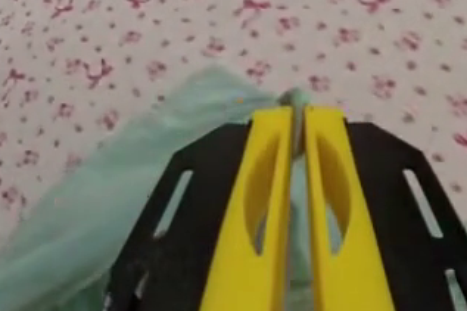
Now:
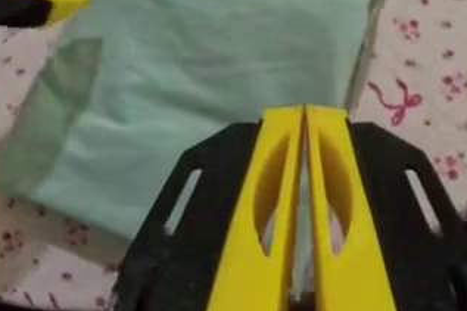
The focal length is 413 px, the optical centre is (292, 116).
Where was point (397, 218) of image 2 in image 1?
on the gripper
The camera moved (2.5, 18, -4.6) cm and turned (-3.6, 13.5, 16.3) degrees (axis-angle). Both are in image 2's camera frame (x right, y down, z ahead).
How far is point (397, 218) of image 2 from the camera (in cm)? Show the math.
In image 1: it moves with the camera, so can't triangulate
Depth ≈ 8.2 cm
